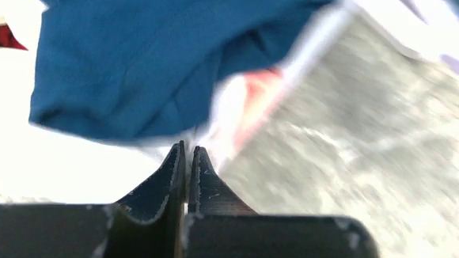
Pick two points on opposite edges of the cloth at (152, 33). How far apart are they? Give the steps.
True size ≈ 16.7 cm
Edge pixels: (40, 33), (298, 33)
Apparent size = 298 - 40 = 258 px
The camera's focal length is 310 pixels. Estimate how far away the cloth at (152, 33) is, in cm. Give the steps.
Depth = focal length · true size / apparent size = 310 · 16.7 / 258 = 20.1 cm
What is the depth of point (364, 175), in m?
0.34
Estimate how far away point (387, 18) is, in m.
0.32
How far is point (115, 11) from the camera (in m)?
0.18
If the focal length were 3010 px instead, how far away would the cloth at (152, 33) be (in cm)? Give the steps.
Depth = focal length · true size / apparent size = 3010 · 16.7 / 258 = 194.8 cm
